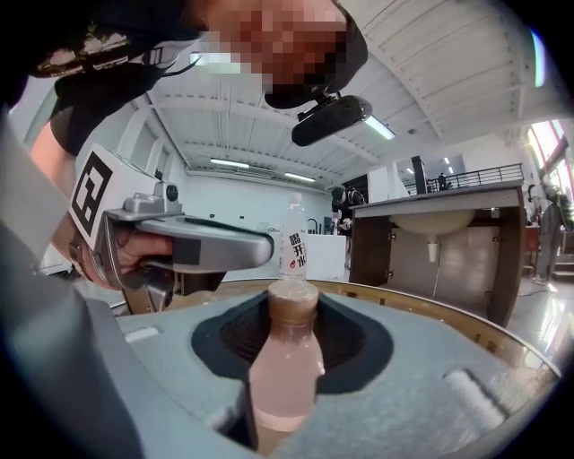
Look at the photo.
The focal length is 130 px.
Prompt: How far apart, point to point, are the point at (326, 152) and the point at (371, 142)?
(a) 6.04m
(b) 2.81m
(c) 12.96m
(d) 1.31m
Response: d

Prompt: Which lies at the greater depth: the point at (326, 152) or the point at (369, 128)?
(a) the point at (326, 152)
(b) the point at (369, 128)
Response: a

Prompt: Report the depth value at the point at (404, 236).
(a) 0.84m
(b) 1.51m
Response: a

